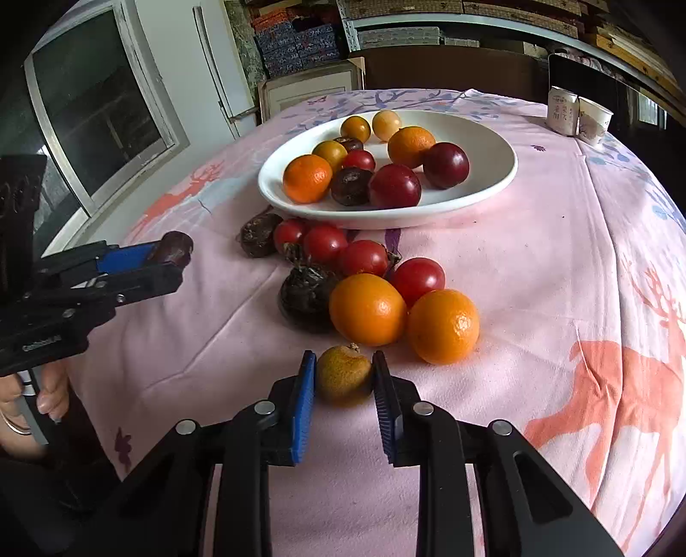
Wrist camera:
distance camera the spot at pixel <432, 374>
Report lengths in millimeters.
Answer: 121 millimeters
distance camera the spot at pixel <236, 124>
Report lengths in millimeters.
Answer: 1217 millimeters
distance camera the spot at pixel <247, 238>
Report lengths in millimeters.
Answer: 196 millimeters
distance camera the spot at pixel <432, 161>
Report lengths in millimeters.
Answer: 191 millimeters
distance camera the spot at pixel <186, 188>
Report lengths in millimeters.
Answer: 357 millimeters
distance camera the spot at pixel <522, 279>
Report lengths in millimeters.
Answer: 144 millimeters
